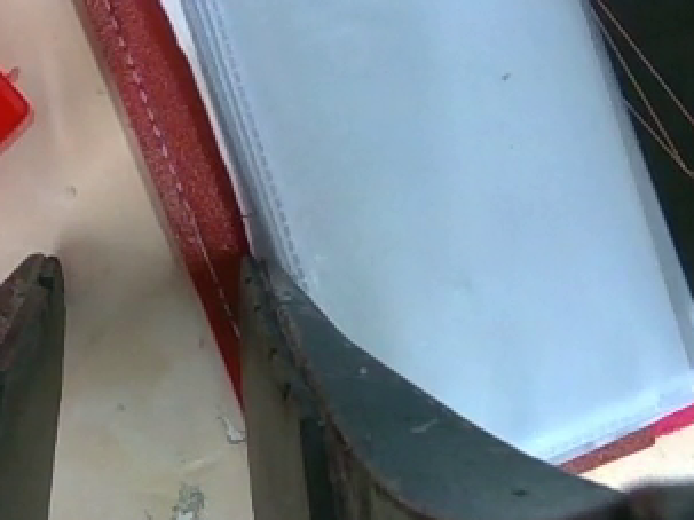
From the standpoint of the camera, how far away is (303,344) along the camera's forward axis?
4.34 inches

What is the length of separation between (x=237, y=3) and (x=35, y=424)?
0.217 feet

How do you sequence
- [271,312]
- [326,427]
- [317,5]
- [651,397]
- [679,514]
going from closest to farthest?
[679,514] → [326,427] → [271,312] → [317,5] → [651,397]

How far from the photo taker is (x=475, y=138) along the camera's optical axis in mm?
152

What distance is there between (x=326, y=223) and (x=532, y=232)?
0.104ft

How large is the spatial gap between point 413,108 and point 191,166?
34 millimetres

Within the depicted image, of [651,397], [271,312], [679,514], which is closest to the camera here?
[679,514]

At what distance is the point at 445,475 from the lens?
78 millimetres

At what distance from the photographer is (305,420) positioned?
0.091 metres

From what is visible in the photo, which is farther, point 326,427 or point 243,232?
point 243,232

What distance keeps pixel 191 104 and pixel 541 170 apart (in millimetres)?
53

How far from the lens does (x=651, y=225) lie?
0.531 feet

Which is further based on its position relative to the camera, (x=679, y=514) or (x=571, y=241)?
(x=571, y=241)

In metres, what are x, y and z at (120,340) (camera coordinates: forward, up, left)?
(0.152, -0.013, 0.035)

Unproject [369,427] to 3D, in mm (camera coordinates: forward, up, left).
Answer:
(89, -14, -1)

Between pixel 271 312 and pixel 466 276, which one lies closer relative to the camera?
pixel 271 312

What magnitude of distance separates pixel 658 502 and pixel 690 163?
0.419 feet

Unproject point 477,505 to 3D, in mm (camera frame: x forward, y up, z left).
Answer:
(70, -16, -8)

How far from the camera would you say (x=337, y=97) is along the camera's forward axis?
14.5cm

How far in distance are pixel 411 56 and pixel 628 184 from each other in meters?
0.039

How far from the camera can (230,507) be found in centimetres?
15.8

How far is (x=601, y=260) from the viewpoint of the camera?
0.160 meters

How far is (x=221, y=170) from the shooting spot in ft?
0.484
